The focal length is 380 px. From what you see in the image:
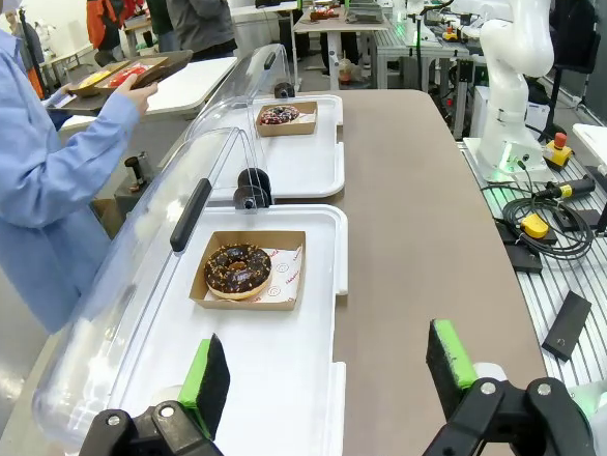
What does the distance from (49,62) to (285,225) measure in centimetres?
473.6

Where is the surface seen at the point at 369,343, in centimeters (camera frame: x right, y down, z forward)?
(8.0, 13.9, 43.4)

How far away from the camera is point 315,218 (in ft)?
1.93

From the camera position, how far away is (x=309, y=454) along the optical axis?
33.2cm

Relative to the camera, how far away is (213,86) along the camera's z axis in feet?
4.10

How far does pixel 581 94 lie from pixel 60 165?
168.66 inches

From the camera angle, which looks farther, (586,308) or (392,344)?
(586,308)

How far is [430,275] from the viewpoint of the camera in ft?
1.66

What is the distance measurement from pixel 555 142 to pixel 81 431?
3.964 feet

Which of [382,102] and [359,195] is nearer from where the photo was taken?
[359,195]

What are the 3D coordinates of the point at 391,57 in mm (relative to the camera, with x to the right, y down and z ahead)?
(566, -1087, 2198)

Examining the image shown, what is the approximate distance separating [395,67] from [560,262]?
3137 mm

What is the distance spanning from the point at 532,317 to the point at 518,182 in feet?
1.41

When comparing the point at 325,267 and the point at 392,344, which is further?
the point at 325,267

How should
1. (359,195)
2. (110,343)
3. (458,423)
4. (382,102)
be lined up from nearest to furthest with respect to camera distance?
(458,423) < (110,343) < (359,195) < (382,102)

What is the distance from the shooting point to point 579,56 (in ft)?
6.70

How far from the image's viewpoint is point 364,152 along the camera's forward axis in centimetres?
76.6

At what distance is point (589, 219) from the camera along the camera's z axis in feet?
2.42

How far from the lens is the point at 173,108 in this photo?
1134 mm

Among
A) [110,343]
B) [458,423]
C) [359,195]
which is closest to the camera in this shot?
[458,423]

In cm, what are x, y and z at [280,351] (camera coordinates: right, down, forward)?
(-2.7, 14.6, 42.9)

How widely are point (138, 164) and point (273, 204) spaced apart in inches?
47.38

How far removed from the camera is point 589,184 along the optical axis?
80.4 cm
